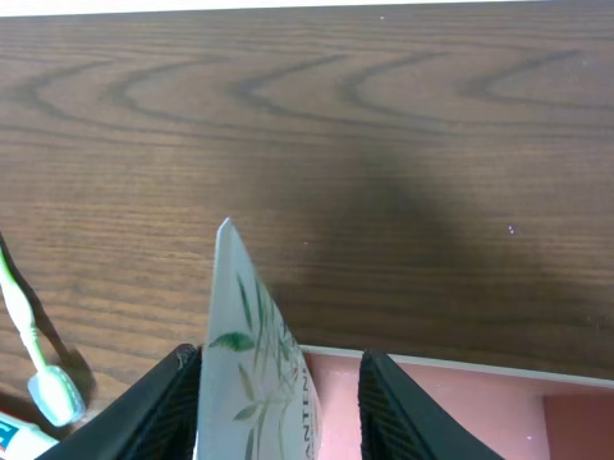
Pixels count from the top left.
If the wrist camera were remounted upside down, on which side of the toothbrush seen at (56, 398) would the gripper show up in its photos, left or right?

left

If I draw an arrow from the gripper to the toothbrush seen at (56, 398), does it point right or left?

left

